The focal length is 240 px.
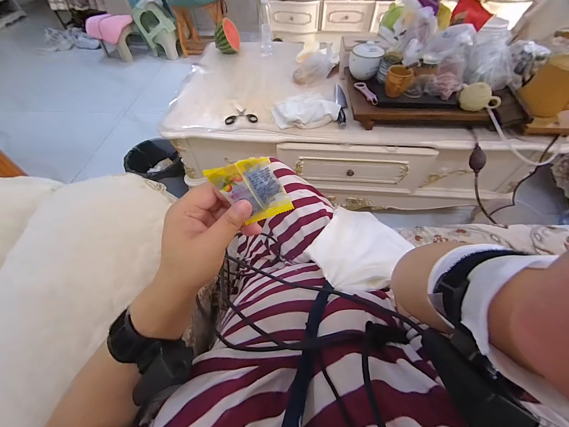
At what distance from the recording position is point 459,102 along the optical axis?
857 mm

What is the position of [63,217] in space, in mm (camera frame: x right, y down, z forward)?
(-370, 6, 409)

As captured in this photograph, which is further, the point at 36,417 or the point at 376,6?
the point at 376,6

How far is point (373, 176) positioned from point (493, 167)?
507 millimetres

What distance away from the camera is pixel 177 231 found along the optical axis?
229 millimetres

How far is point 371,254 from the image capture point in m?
0.479

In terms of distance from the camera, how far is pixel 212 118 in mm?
920

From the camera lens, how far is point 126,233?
1.465 ft

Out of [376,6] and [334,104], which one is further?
[376,6]

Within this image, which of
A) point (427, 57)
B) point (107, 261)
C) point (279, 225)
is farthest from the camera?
point (427, 57)

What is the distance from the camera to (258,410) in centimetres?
23.1

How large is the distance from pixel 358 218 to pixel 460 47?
69.7 cm

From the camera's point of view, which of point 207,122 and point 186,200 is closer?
point 186,200

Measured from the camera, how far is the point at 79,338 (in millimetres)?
331

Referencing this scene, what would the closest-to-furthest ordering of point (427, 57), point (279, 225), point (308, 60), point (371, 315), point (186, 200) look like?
1. point (186, 200)
2. point (371, 315)
3. point (279, 225)
4. point (427, 57)
5. point (308, 60)

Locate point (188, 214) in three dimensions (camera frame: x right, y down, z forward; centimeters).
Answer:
(-9.0, 0.1, 23.1)

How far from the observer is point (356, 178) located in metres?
1.004

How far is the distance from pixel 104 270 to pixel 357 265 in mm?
411

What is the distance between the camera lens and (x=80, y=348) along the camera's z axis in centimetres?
32.9

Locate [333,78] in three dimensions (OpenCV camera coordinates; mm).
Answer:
(220, -602, 1094)

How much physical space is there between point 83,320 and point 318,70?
107.7 centimetres

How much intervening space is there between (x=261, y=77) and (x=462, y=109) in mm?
806

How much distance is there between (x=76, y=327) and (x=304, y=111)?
0.806 metres
